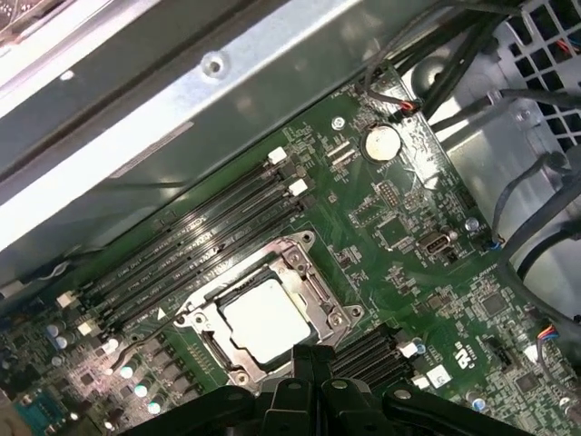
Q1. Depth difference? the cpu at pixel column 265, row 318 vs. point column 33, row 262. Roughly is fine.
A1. 5 cm

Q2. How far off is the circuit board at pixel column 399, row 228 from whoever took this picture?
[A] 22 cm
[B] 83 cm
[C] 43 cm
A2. [A] 22 cm

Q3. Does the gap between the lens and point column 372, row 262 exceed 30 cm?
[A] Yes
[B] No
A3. [B] No

